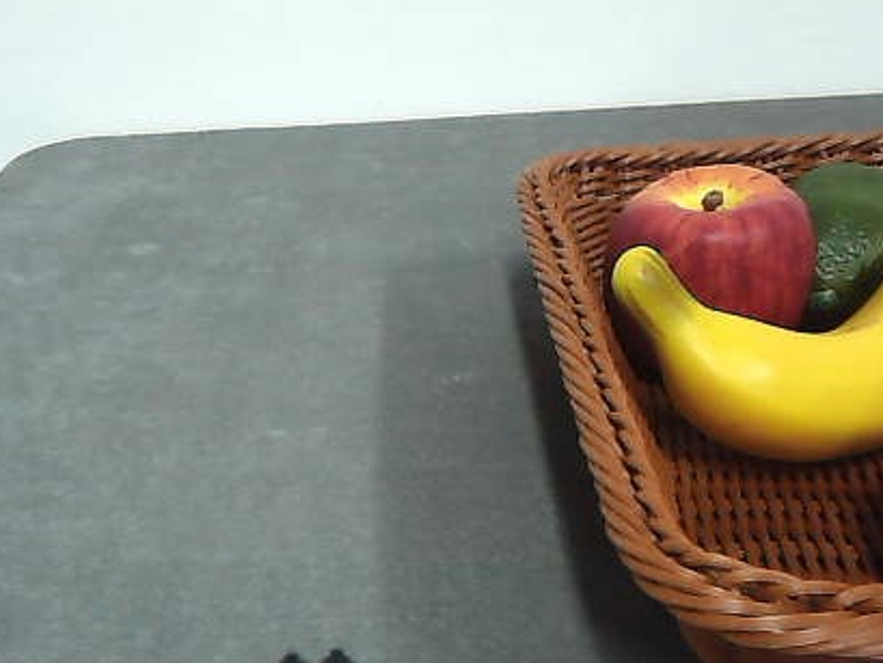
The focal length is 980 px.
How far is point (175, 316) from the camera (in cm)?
46.5
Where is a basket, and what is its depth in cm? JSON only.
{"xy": [802, 651], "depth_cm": 20.0}
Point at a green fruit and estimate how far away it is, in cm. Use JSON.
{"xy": [864, 208], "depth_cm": 35.9}
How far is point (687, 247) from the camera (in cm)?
32.2
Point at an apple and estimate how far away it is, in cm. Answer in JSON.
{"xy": [728, 227], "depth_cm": 32.1}
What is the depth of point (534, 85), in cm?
68.9
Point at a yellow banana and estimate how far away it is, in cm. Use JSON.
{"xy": [778, 391], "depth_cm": 28.4}
